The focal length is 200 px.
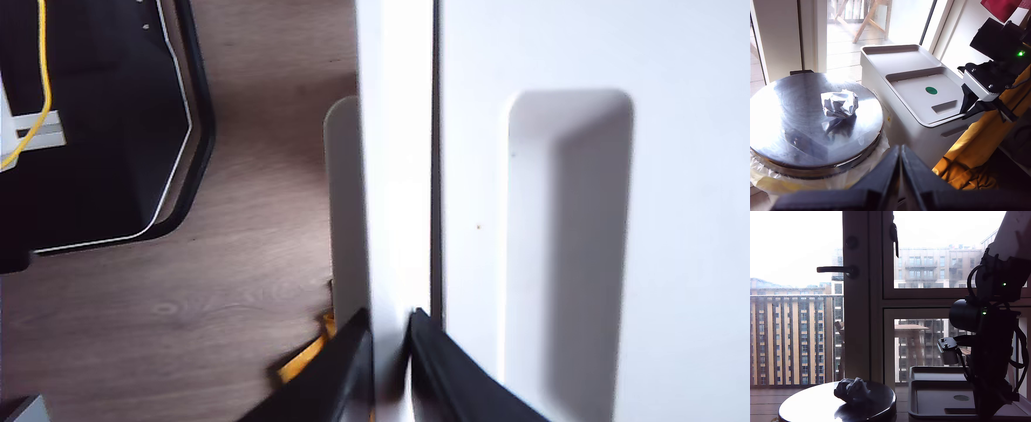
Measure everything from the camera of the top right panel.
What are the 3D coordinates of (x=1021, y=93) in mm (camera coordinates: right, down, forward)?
(530, -66, 837)

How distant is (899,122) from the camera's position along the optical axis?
516mm

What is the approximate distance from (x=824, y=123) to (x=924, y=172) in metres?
0.355

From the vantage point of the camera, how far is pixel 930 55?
696 mm

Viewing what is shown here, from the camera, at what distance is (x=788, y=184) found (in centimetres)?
33.7

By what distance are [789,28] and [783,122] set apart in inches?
12.43

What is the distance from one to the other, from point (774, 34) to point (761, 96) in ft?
0.701

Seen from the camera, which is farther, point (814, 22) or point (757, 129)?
point (814, 22)

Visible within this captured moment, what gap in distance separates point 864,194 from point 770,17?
0.609m

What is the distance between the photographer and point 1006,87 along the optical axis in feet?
1.200

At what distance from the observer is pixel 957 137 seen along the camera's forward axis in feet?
1.870

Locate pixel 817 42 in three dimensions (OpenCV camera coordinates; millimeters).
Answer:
(-251, -218, 642)

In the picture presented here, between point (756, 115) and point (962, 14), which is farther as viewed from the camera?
point (962, 14)

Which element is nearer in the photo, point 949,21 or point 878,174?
point 878,174

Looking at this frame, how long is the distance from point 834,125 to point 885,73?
23.7 centimetres

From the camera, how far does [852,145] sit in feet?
1.267

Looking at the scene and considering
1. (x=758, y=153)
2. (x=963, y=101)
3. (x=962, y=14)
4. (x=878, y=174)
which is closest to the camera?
(x=878, y=174)

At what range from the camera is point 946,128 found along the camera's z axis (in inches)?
19.49

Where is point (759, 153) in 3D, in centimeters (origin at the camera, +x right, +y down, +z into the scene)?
(-22.5, 7.3, 32.9)

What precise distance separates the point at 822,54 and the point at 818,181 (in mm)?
472

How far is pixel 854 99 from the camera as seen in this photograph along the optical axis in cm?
42.2

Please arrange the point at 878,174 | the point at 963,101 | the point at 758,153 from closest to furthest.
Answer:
the point at 878,174 < the point at 758,153 < the point at 963,101

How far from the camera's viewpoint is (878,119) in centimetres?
45.5
